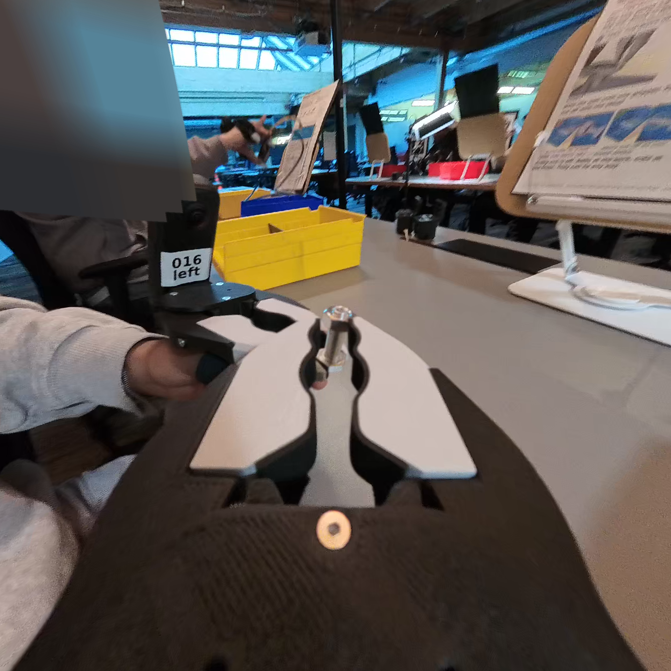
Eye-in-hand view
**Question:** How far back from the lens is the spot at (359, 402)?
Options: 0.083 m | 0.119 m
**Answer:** 0.083 m

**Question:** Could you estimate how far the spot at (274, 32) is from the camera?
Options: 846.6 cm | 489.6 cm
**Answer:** 489.6 cm

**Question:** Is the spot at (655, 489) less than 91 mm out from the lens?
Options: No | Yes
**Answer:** No

